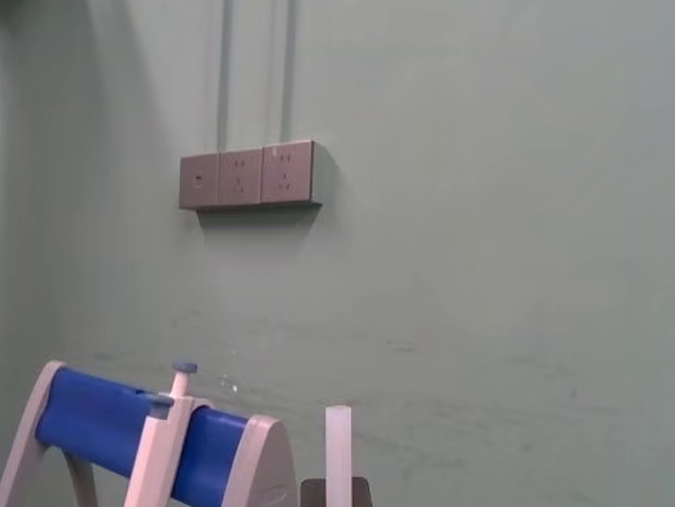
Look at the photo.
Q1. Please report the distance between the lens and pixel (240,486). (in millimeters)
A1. About 355 millimeters.

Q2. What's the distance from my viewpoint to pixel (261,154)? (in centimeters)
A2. About 83.6 centimeters from the camera.

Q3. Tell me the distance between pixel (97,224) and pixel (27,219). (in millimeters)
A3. Around 254 millimeters, point to point.

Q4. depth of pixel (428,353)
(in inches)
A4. 28.5 inches or so.

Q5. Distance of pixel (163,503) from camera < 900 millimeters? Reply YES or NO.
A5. YES

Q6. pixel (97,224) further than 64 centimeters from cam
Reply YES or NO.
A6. YES

